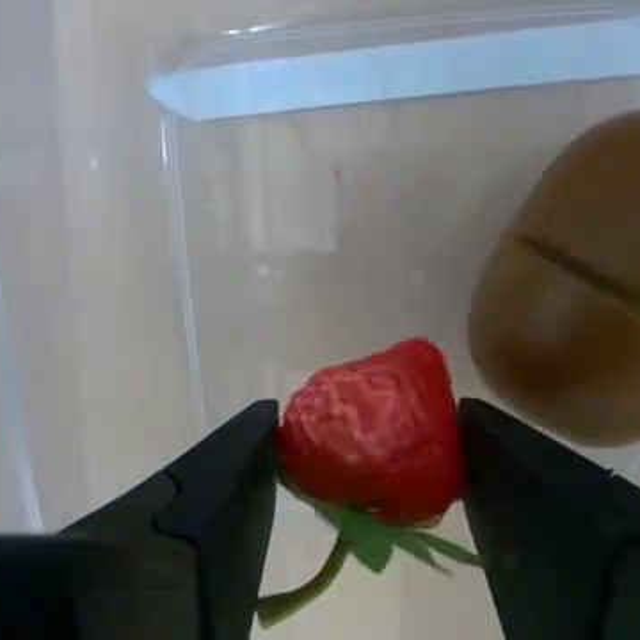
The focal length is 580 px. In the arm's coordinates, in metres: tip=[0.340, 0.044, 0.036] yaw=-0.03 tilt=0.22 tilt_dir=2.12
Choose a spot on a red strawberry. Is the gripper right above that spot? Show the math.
Red strawberry: pixel (372, 432)
Going straight down, the gripper lands at: (373, 426)
Offset right in the picture ≈ 0.001 m
Offset up in the picture ≈ 0.005 m
Picture right, in the arm's axes = (cos(yaw), sin(yaw)) = (cos(-0.03), sin(-0.03)) = (1.000, -0.030)
Picture up, in the arm's axes = (-sin(yaw), cos(yaw)) = (0.030, 1.000)
Move = offset right · picture right + offset up · picture up = 0.001 · (1.000, -0.030) + 0.005 · (0.030, 1.000) = (0.001, 0.005) m
Goal = tip + move = (0.340, 0.044) + (0.001, 0.005) = (0.341, 0.049) m
Distance to move = √(0.001² + 0.005²) = 0.005 m
Lined up (within 0.02 m)? 0.005 < 0.02, so yes
